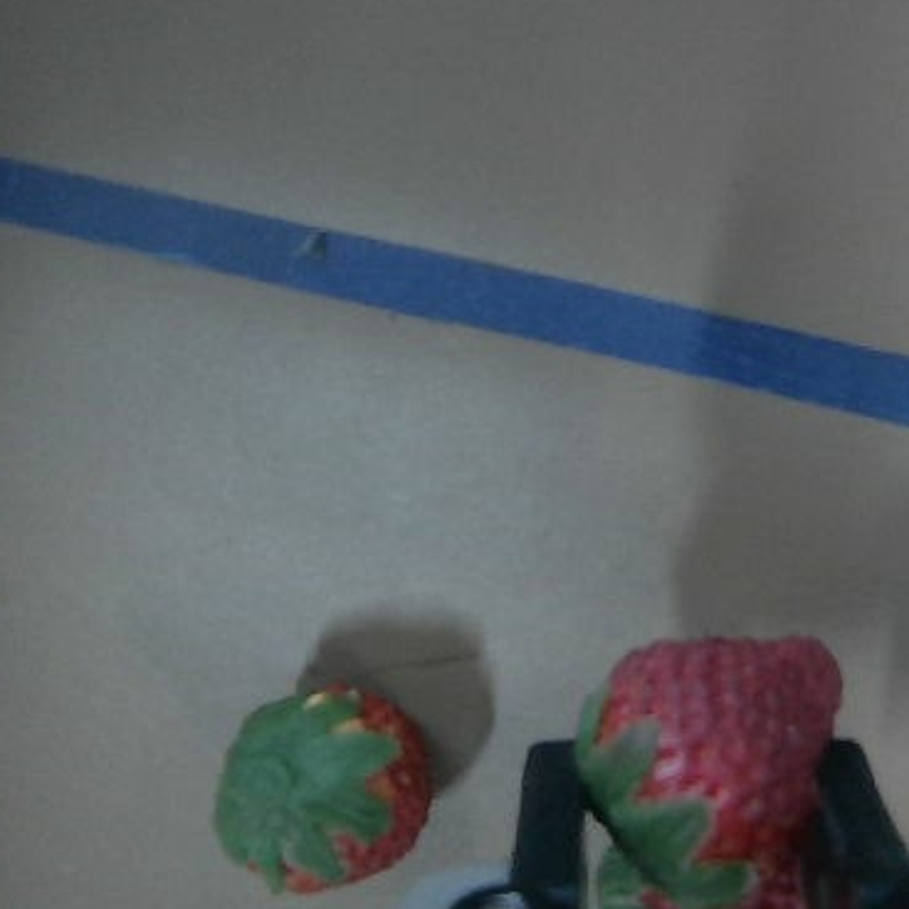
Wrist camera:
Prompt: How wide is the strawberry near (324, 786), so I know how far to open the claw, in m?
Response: 0.03 metres

